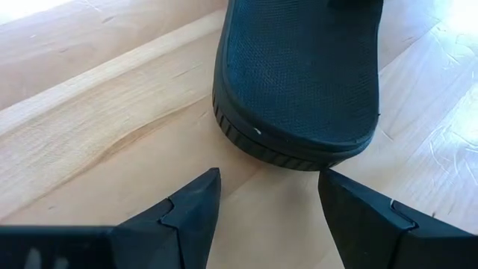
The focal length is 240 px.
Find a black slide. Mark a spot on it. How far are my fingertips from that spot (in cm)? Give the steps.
Where the fingertips would meet: at (263, 179), depth ≈ 11.0 cm
Black slide: at (296, 90), depth ≈ 10.6 cm
Ahead = object depth − fingertip depth = 10.6 − 11.0 = -0.4 cm
Right of the fingertips ≈ 1.4 cm
Down from the fingertips ≈ -4.0 cm
Distance = √(ahead² + right² + down²) = √((-0.4)² + 1.4² + (-4.0)²) = 4.3 cm
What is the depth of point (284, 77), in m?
0.11
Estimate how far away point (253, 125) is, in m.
0.10
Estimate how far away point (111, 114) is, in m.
0.12
